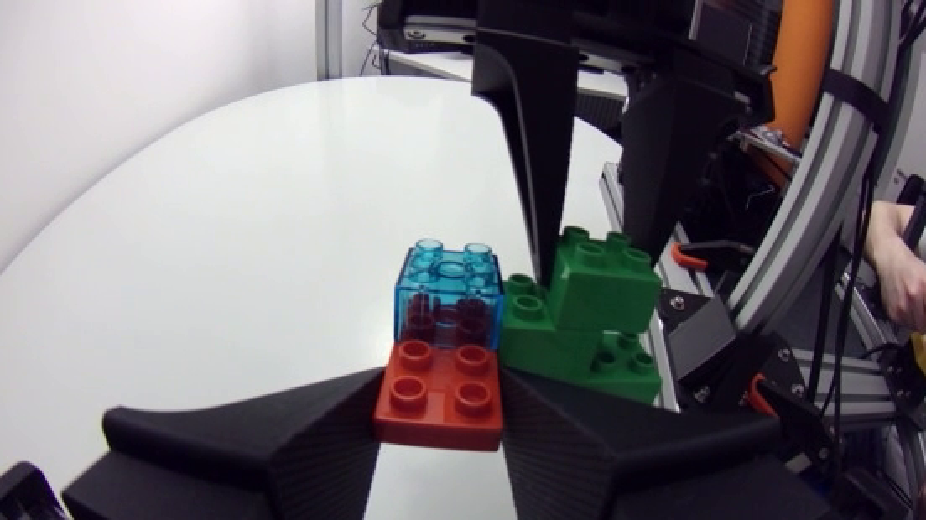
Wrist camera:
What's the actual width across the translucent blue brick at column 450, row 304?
0.031 m
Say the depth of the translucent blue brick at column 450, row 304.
0.110 m
